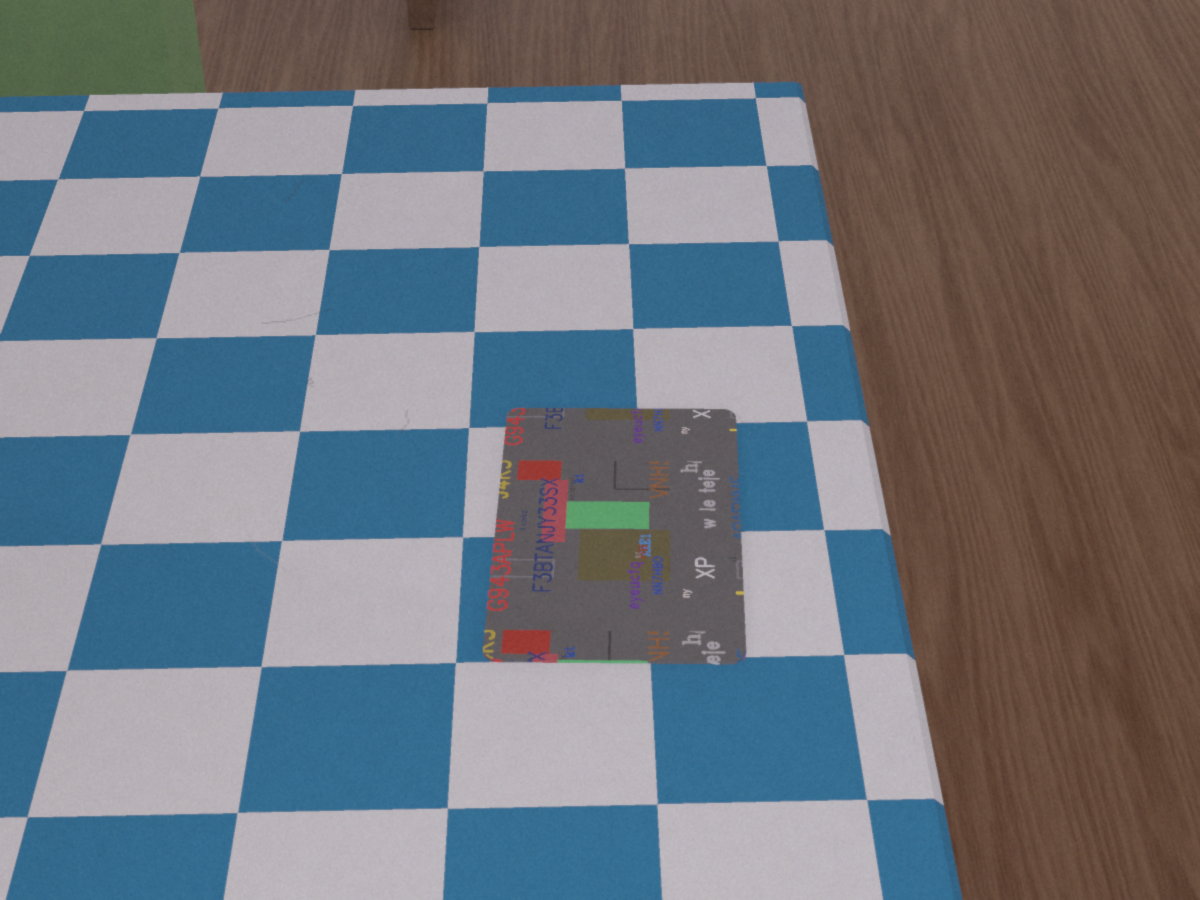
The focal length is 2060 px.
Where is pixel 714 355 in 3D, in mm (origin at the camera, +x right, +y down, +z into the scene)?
(28, -23, 506)

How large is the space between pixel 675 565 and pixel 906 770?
0.073m

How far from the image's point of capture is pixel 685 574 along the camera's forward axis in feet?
1.447

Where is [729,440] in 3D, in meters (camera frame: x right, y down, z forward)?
(0.030, -0.002, 0.478)

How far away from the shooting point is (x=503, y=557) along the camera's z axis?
1.464ft

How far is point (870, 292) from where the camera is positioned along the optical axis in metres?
2.215

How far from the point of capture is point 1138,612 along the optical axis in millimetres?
1810

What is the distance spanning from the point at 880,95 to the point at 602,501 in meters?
2.178

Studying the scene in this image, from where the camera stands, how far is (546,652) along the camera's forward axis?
1.386 ft

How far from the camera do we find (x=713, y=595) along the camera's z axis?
0.436 m

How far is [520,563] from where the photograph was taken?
445 millimetres

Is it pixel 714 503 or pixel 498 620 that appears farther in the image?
pixel 714 503

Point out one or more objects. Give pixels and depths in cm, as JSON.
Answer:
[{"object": "card", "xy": [617, 538], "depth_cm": 45.1}]

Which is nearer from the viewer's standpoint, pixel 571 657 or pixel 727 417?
pixel 571 657

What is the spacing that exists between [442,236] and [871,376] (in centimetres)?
157.5

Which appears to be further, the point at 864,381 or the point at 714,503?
the point at 864,381

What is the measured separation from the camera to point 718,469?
0.469 metres

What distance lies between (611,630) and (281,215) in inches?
7.46
